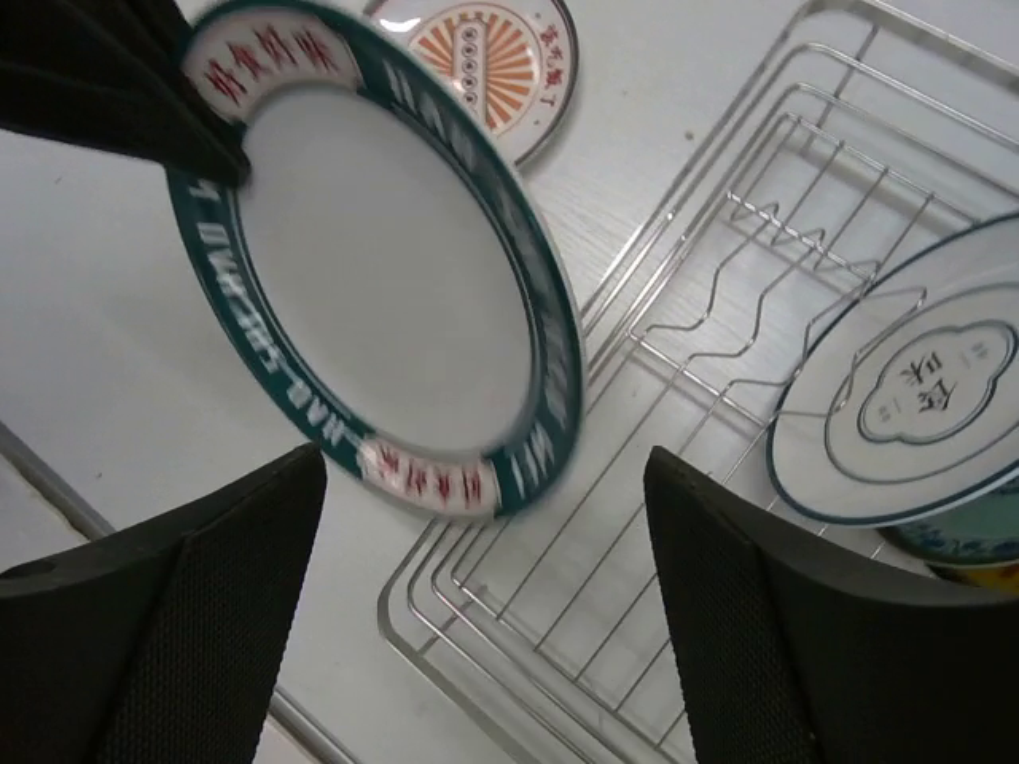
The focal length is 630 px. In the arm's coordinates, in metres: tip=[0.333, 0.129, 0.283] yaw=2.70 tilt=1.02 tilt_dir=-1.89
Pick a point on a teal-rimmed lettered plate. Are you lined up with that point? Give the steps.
Teal-rimmed lettered plate: pixel (384, 279)
Spot straight below the gripper: (530, 463)
Offset right in the picture ≈ -0.056 m
Offset up in the picture ≈ 0.069 m
Picture right, in the arm's axes = (cos(yaw), sin(yaw)) = (cos(2.70), sin(2.70)) = (-0.904, 0.427)
Picture up, in the arm's axes = (-sin(yaw), cos(yaw)) = (-0.427, -0.904)
Move = offset right × picture right + offset up × picture up = -0.056 × (-0.904, 0.427) + 0.069 × (-0.427, -0.904) = (0.021, -0.086) m
New position = tip + move = (0.333, 0.129) + (0.021, -0.086) = (0.354, 0.043) m
Length of the move = √(0.021² + (-0.086)²) = 0.089 m
Lined up (within 0.02 m)? 0.089 ≥ 0.02, so no
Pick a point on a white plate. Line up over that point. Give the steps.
White plate: pixel (917, 433)
Spot straight below the gripper: (530, 463)
Offset right in the picture ≈ 0.163 m
Offset up in the picture ≈ 0.015 m
Picture right, in the arm's axes = (cos(yaw), sin(yaw)) = (cos(2.70), sin(2.70)) = (-0.904, 0.427)
Picture up, in the arm's axes = (-sin(yaw), cos(yaw)) = (-0.427, -0.904)
Move = offset right × picture right + offset up × picture up = 0.163 × (-0.904, 0.427) + 0.015 × (-0.427, -0.904) = (-0.154, 0.056) m
New position = tip + move = (0.333, 0.129) + (-0.154, 0.056) = (0.179, 0.185) m
Length of the move = √((-0.154)² + 0.056²) = 0.164 m
Lined up already (within 0.02 m)? 0.164 ≥ 0.02, so no
